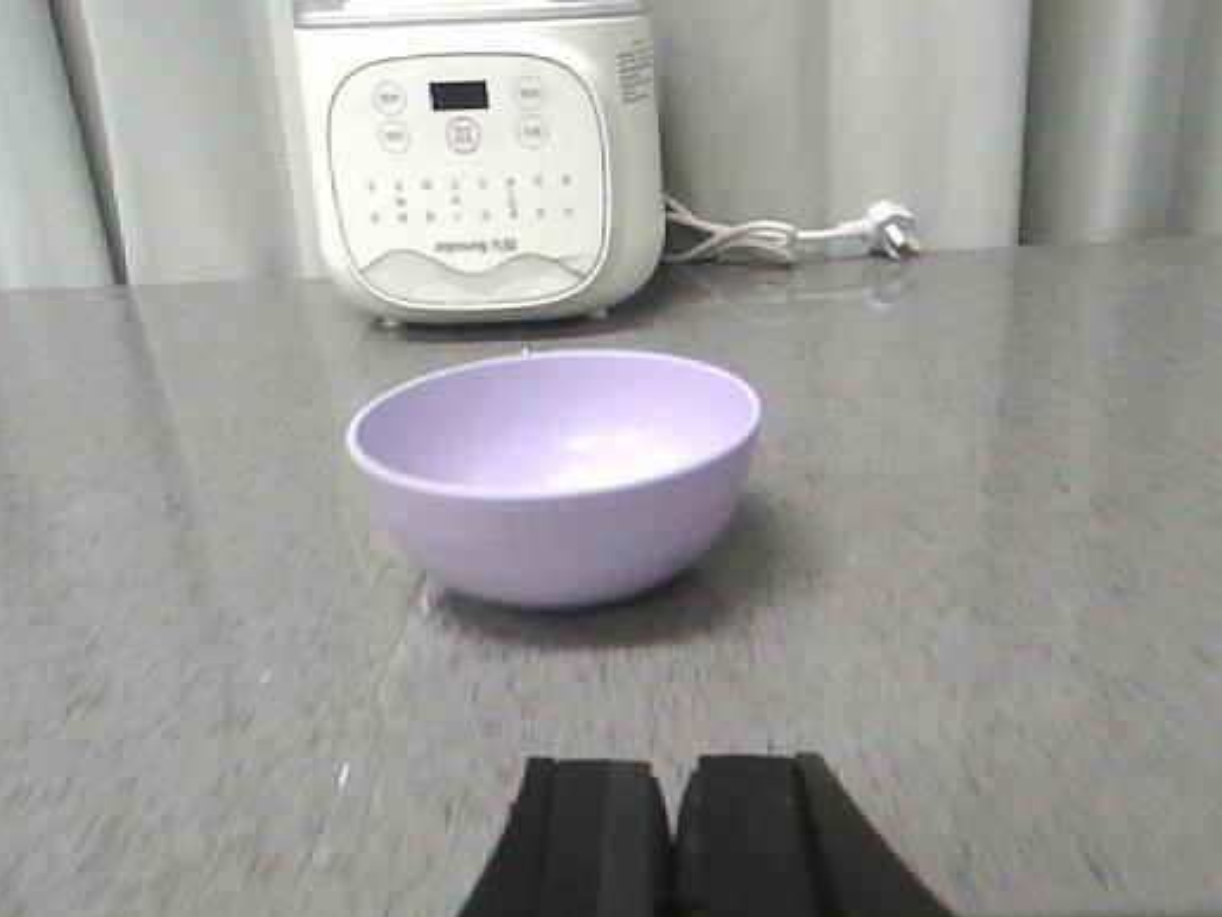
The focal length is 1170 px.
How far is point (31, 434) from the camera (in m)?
0.561
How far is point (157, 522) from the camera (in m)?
0.463
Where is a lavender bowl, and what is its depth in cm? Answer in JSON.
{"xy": [486, 463], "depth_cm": 42.8}
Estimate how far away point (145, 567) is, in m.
0.426
